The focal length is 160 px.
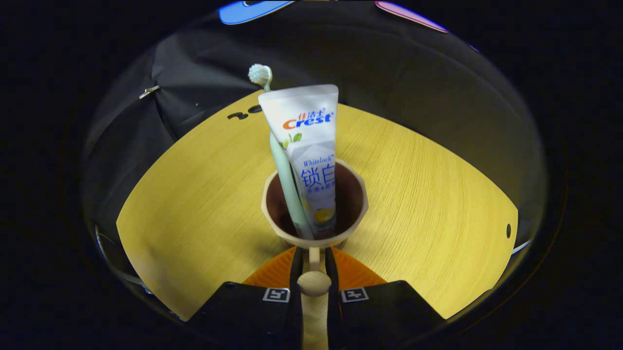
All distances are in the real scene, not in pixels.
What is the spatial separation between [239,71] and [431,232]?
69.7 cm

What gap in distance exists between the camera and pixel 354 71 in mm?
245

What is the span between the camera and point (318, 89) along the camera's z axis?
7.0 cm

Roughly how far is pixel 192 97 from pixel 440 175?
33.42 inches

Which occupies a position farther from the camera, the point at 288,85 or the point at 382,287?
the point at 288,85

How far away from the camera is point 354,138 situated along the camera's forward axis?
11.28 inches

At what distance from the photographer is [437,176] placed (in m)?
0.226

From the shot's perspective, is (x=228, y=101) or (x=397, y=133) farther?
(x=228, y=101)

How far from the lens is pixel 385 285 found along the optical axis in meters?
0.062

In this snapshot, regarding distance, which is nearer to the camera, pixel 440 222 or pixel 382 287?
pixel 382 287

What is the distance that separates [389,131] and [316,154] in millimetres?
291

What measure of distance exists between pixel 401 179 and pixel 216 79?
67.3cm

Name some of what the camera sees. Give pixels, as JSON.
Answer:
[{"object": "cup", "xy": [350, 206]}]

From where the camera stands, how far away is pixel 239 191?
22.7 centimetres

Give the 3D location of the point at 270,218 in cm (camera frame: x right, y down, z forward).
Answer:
(-2.8, 3.0, 10.1)

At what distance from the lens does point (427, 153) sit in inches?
10.25

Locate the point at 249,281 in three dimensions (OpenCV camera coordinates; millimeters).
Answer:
(-40, 74, 75)

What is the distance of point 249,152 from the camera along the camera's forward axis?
27.6 cm
